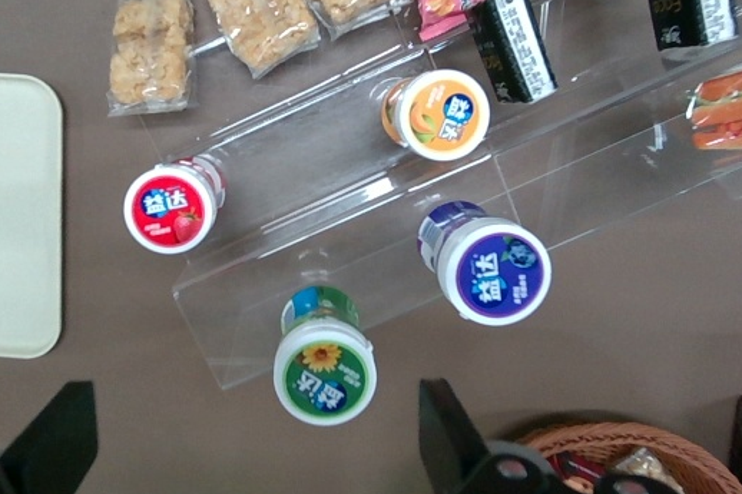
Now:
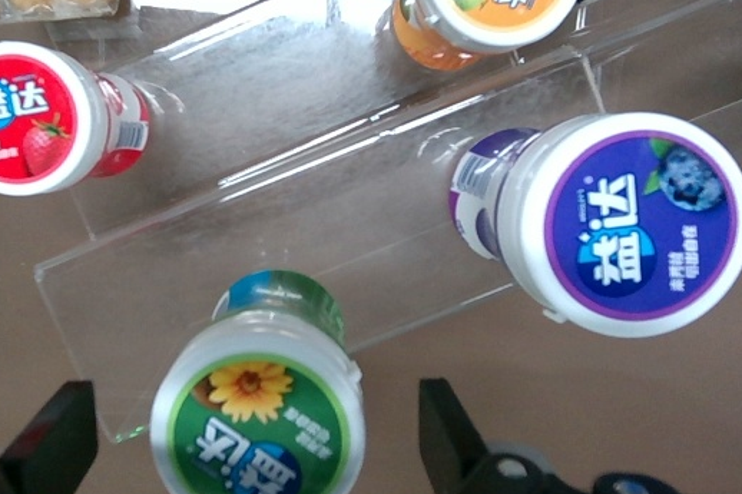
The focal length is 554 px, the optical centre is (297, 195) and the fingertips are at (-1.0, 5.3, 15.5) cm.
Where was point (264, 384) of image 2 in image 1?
[328, 354]
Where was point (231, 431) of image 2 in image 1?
[313, 376]
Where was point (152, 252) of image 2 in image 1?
[243, 276]
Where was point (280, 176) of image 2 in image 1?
[318, 231]
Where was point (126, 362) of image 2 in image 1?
[230, 342]
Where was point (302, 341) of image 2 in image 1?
[344, 333]
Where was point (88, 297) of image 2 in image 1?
[205, 305]
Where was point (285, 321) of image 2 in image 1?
[334, 323]
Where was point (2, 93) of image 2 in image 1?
[160, 197]
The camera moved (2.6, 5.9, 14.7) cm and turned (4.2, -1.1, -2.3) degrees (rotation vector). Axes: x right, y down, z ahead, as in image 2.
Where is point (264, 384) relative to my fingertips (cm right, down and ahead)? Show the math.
Match in image 1: (328, 354)
Lens distortion: small
Corrected for the turn = (328, 354) rotated by (-4.2, 1.1, 2.3) degrees = (332, 401)
Disparity in x = 332 - 264 = 68 px
Pixels from centre = 332 - 297 = 35 px
Depth = (focal length * move right - pixels from centre * move ahead) / disparity = (554 * 2.6 - 35 * 14.7) / 68 = (1440.4 - 514.5) / 68 = 925.9 / 68 = 13.6 cm
Right of the camera = (x - centre x) * depth / focal length = (264 - 297) * 13.6 / 554 = -0.8 cm
Down from the camera = (y - centre y) * depth / focal length = (384 - 195) * 13.6 / 554 = 4.6 cm
From the fingertips = (right, down, depth) - fingertips = (-0.8, 4.6, 13.6) - (-1.0, 5.3, 15.5) = (0.2, -0.7, -1.9) cm
Between the fingers? yes
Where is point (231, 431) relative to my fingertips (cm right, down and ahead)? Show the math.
Match in image 1: (313, 376)
Lens distortion: small
Corrected for the turn = (313, 376) rotated by (-4.2, 1.1, 2.3) degrees = (316, 423)
Disparity in x = 316 - 231 = 85 px
Pixels from centre = 316 - 297 = 19 px
Depth = (focal length * move right - pixels from centre * move ahead) / disparity = (554 * 2.6 - 19 * 14.7) / 85 = (1440.4 - 279.3) / 85 = 1161.1 / 85 = 13.7 cm
Right of the camera = (x - centre x) * depth / focal length = (231 - 297) * 13.7 / 554 = -1.6 cm
Down from the camera = (y - centre y) * depth / focal length = (431 - 195) * 13.7 / 554 = 5.8 cm
From the fingertips = (right, down, depth) - fingertips = (-1.6, 5.8, 13.7) - (-1.0, 5.3, 15.5) = (-0.6, 0.5, -1.8) cm
Between the fingers? yes
